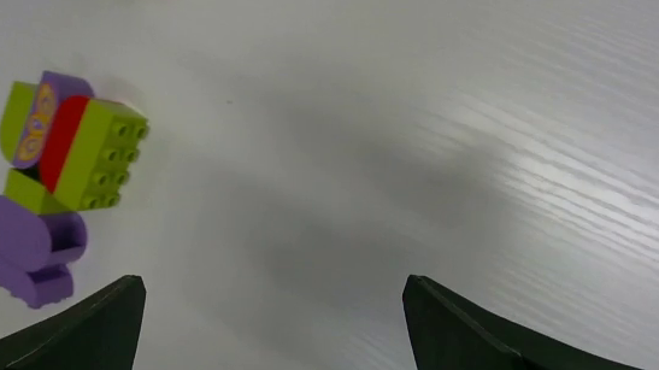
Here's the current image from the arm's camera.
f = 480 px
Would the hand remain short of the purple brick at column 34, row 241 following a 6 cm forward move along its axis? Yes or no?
yes
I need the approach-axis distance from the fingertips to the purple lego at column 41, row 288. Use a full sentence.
Measured along the approach axis, the fingertips are short of the purple lego at column 41, row 288 by 0.081 m.
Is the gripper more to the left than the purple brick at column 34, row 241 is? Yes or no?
no
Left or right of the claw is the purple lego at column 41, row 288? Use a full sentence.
Horizontally, the purple lego at column 41, row 288 is offset from the gripper to the left.
